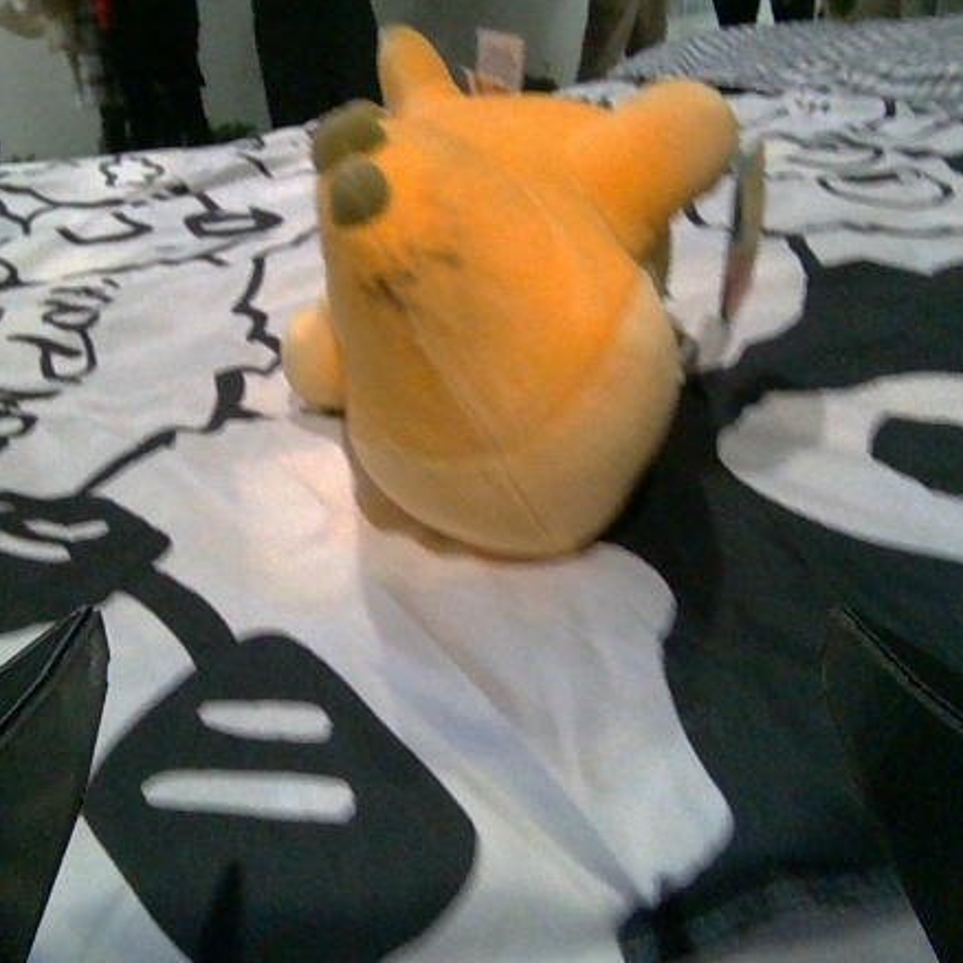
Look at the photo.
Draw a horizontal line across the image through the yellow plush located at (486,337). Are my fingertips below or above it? below
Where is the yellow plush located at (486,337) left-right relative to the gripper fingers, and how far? 16 millimeters to the right
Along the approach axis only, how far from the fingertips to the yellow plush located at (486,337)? 125 millimeters
